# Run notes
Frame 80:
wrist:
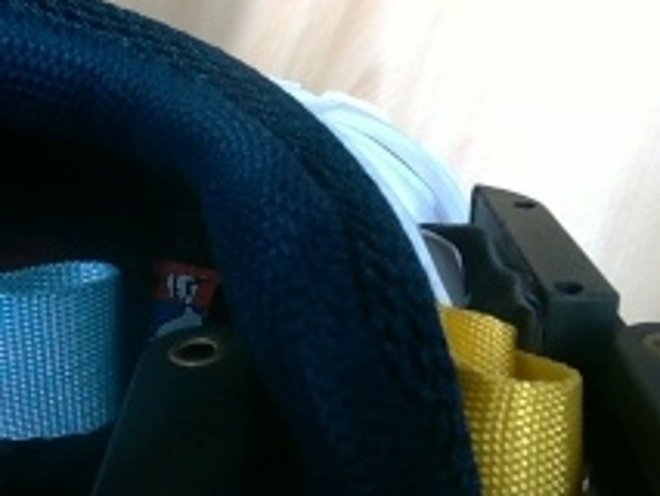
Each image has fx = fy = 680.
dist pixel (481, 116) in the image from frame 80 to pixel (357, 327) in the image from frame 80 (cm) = 13.5
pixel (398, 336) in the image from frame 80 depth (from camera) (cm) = 6.9
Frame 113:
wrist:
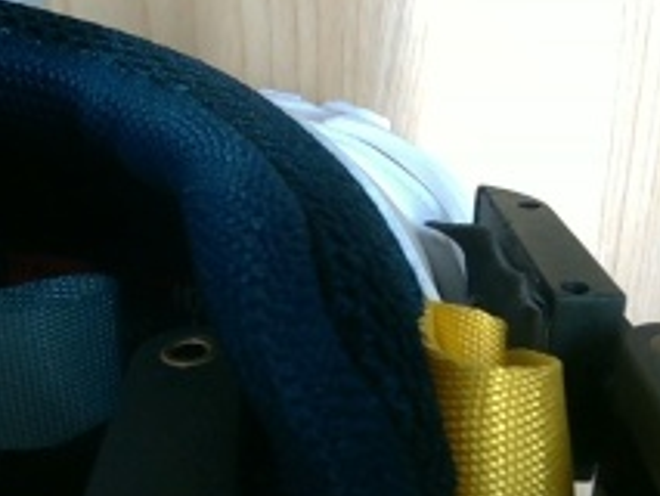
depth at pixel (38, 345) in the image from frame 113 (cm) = 8.7
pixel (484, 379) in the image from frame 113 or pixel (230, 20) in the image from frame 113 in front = pixel (484, 379) in the image from frame 113
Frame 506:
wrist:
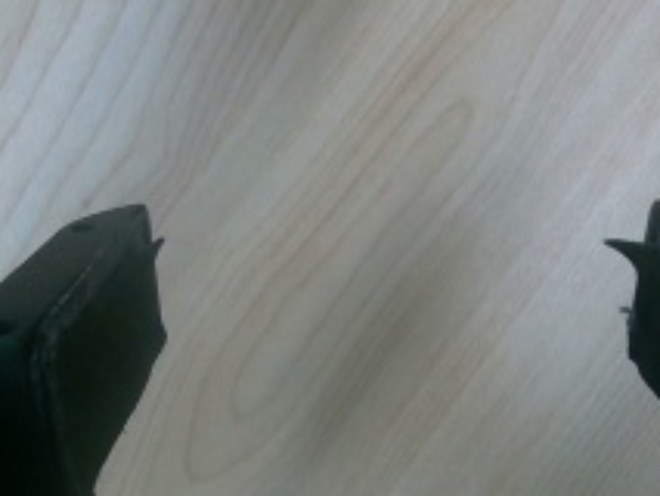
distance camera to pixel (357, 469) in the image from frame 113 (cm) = 6.6
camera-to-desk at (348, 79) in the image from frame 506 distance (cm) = 17.6
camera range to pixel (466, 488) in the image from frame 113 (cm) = 7.2
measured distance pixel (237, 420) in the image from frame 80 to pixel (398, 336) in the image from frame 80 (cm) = 1.8
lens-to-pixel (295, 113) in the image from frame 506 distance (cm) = 17.8
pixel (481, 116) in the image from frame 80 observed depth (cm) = 19.0
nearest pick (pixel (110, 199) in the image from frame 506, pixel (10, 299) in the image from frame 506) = pixel (10, 299) in the image from frame 506
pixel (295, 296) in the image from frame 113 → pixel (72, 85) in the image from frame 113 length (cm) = 4.1
